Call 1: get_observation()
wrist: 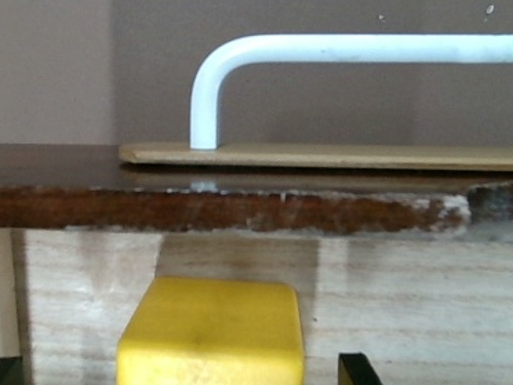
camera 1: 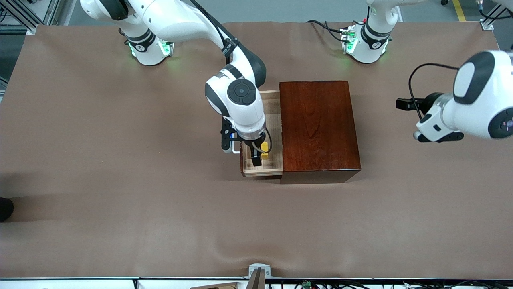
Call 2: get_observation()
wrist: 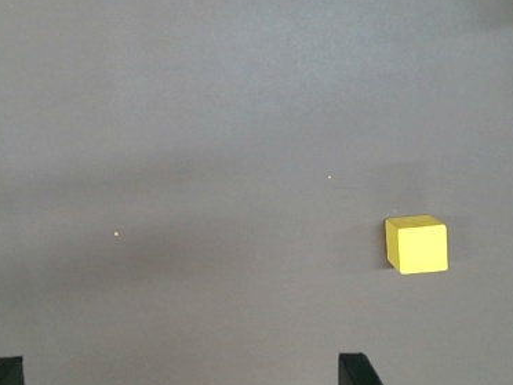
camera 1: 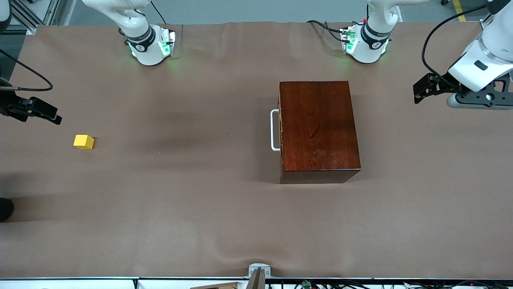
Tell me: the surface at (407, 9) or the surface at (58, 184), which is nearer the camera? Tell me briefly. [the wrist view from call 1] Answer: The surface at (58, 184) is closer.
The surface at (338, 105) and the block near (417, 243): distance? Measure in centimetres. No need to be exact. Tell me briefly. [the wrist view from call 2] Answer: Approximately 17cm.
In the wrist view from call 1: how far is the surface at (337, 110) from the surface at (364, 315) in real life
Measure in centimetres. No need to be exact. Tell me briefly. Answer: approx 13cm
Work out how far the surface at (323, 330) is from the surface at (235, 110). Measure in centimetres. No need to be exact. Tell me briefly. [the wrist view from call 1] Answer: 14cm or so.
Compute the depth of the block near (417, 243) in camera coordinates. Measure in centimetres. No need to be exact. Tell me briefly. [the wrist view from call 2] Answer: Roughly 57cm.
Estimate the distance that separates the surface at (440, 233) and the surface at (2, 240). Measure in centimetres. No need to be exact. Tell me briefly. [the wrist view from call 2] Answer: That's roughly 48cm.
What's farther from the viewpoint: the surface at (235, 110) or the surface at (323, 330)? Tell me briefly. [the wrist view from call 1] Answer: Farther: the surface at (235, 110)
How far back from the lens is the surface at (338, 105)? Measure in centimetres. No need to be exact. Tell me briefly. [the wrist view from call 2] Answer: Its depth is about 58cm.
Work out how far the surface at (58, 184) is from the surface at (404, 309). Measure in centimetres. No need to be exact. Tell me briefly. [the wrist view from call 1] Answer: Roughly 12cm.
